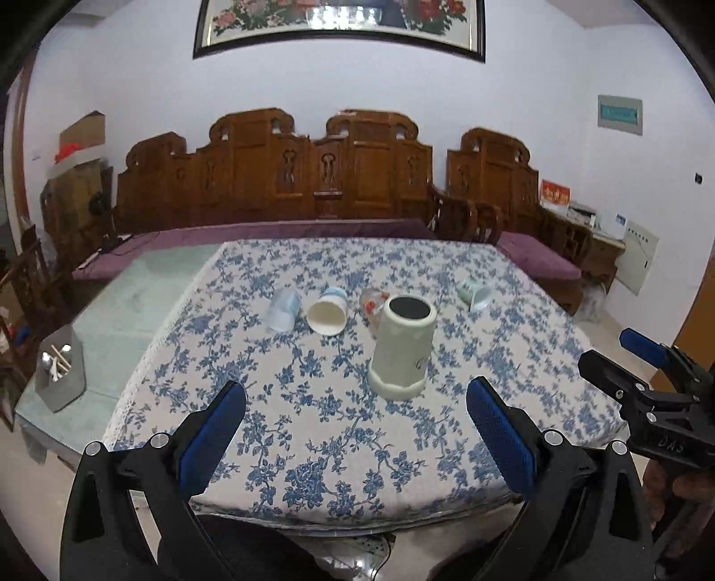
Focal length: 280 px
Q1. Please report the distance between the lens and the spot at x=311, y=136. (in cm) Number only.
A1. 134.3

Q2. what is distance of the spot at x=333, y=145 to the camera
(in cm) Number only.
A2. 134.6

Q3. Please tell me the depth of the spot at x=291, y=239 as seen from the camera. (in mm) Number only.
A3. 884

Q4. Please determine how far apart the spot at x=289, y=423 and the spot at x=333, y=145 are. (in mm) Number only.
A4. 1454

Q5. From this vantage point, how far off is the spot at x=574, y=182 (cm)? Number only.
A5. 145.1

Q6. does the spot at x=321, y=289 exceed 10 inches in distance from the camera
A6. Yes.

